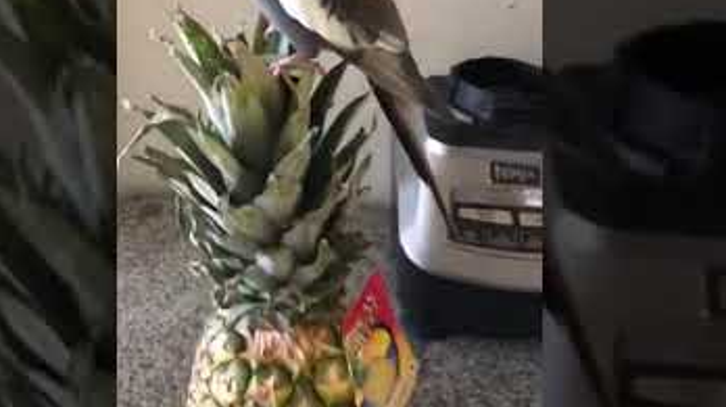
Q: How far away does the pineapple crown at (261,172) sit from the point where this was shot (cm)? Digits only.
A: 100.9
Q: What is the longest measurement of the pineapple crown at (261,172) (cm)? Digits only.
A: 19.5
